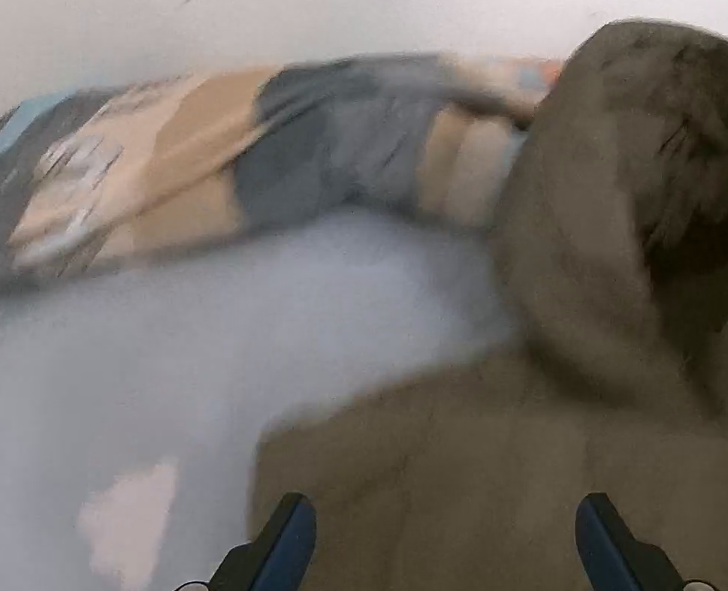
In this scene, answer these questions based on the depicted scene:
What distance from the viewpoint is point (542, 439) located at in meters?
0.168

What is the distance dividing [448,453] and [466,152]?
284 mm

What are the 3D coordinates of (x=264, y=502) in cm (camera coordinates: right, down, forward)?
(-4.2, 7.9, 16.8)

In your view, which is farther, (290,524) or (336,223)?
(336,223)

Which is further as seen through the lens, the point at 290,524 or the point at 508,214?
the point at 508,214

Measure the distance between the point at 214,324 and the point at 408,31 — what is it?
64.6cm

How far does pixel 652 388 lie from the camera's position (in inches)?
8.74

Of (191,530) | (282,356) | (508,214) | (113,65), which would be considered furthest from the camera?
(113,65)

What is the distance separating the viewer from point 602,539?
78mm

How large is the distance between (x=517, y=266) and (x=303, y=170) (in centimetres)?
23.8

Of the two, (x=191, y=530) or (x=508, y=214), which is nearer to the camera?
(x=191, y=530)

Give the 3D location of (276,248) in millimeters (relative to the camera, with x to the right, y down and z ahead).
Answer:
(-85, -46, 438)

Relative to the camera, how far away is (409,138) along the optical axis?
0.390 meters

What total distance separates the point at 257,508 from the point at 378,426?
0.061 metres

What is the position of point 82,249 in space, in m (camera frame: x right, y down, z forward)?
(-0.304, -0.062, 0.431)

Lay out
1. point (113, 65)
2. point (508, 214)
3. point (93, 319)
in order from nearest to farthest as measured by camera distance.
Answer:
point (508, 214)
point (93, 319)
point (113, 65)

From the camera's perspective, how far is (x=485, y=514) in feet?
0.472

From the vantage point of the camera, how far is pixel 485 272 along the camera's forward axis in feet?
1.259

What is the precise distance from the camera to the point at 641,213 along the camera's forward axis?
0.967 ft

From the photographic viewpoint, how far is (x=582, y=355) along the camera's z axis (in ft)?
0.775

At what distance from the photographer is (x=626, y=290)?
24.1 cm

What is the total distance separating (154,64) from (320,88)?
2.001ft

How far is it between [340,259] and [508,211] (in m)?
0.183
